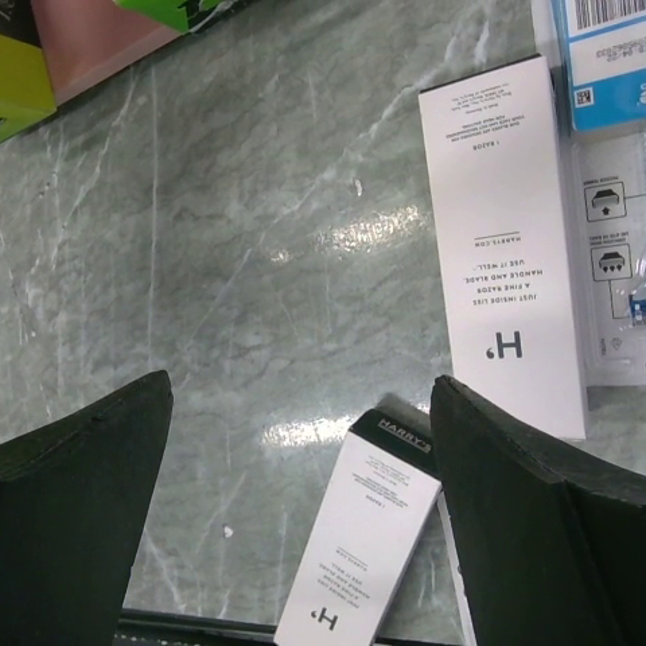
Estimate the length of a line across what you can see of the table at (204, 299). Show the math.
Real span: about 42.3 cm
Opposite edges: (204, 35), (204, 615)
Apparent span = 615 - 35 = 580 px
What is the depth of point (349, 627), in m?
0.309
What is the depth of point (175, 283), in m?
0.376
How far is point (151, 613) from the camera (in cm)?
44.9
